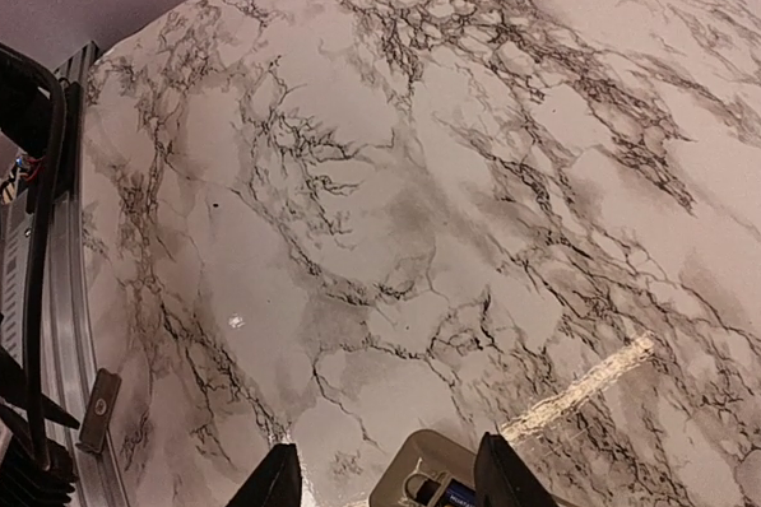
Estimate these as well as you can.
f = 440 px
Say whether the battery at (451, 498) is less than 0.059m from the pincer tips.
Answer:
no
